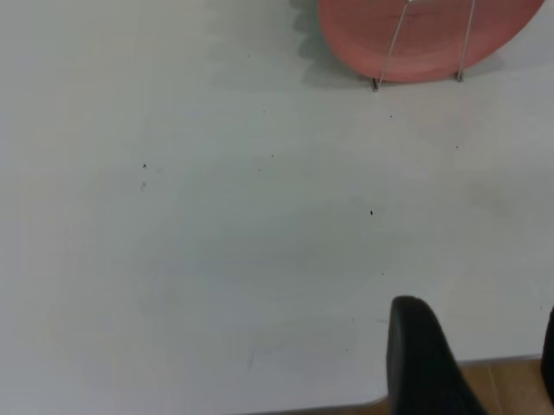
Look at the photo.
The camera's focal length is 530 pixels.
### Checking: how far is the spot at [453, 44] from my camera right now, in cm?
42.7 cm

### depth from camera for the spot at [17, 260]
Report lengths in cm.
41.6 cm

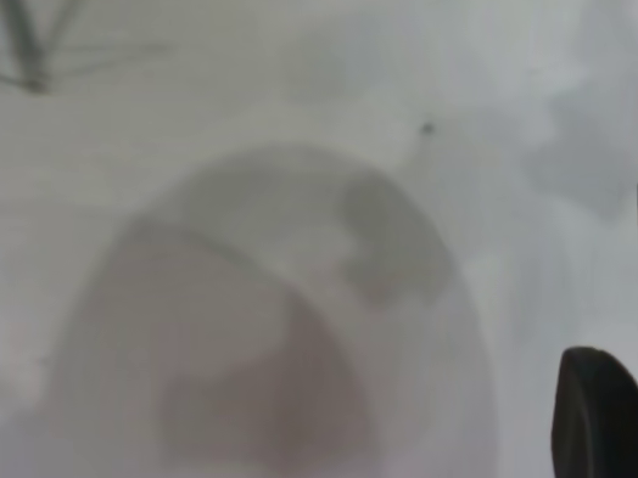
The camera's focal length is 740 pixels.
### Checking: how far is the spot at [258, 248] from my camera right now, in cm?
25.1 cm

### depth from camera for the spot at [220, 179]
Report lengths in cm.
24.8 cm

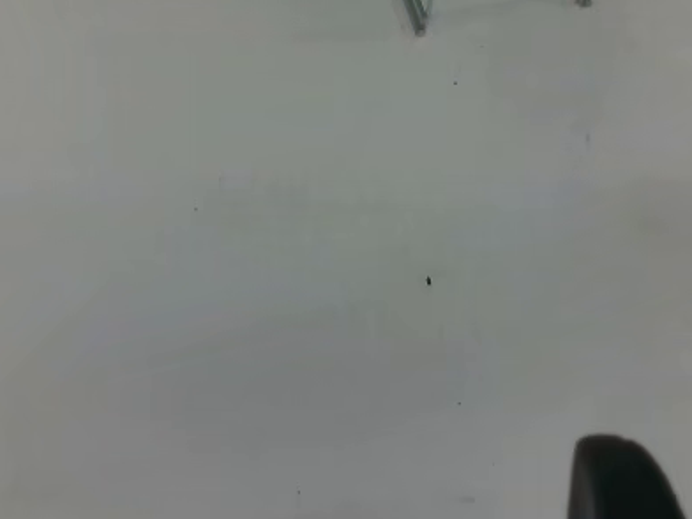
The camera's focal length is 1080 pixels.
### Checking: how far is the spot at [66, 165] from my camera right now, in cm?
42.5 cm

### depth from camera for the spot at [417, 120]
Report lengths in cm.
42.0 cm

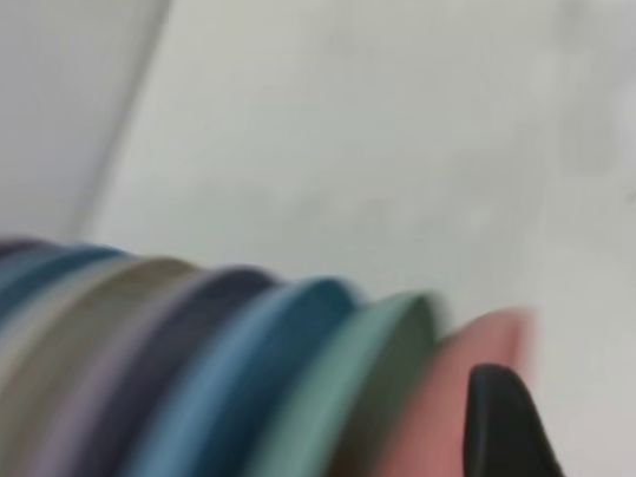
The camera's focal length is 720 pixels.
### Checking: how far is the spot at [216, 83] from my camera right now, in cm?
45.2 cm

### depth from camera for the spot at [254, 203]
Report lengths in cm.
41.1 cm

